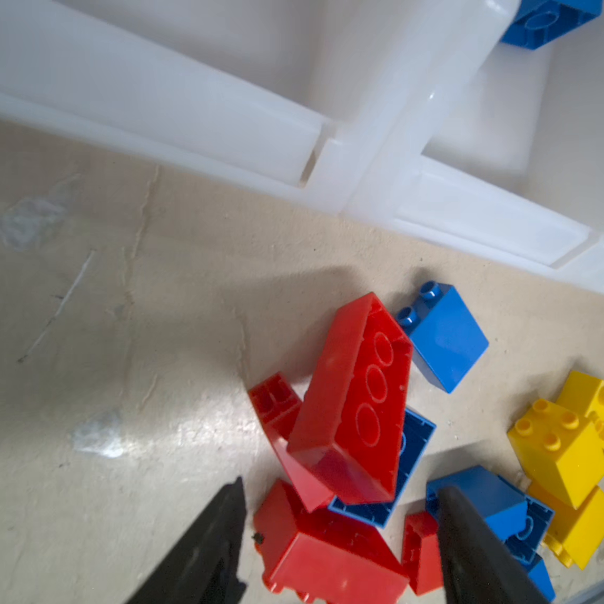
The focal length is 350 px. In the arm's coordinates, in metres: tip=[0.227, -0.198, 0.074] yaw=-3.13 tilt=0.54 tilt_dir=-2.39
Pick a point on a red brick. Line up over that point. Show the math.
Red brick: at (331, 558)
Spot straight below the gripper: (317, 481)
Error right in the picture ≈ 0.013 m
Error up in the picture ≈ -0.044 m
Picture right, in the arm's axes = (cos(yaw), sin(yaw)) = (cos(-3.13), sin(-3.13)) = (-1.000, -0.012)
Picture up, in the arm's axes = (-sin(yaw), cos(yaw)) = (0.012, -1.000)
Move = error right × picture right + error up × picture up = 0.013 × (-1.000, -0.012) + (-0.044) × (0.012, -1.000) = (-0.014, 0.044) m
Goal = tip + move = (0.227, -0.198) + (-0.014, 0.044) = (0.213, -0.154) m
Length of the move = √((-0.014)² + 0.044²) = 0.046 m
Lined up before the move (within 0.02 m)? 0.046 ≥ 0.02, so no
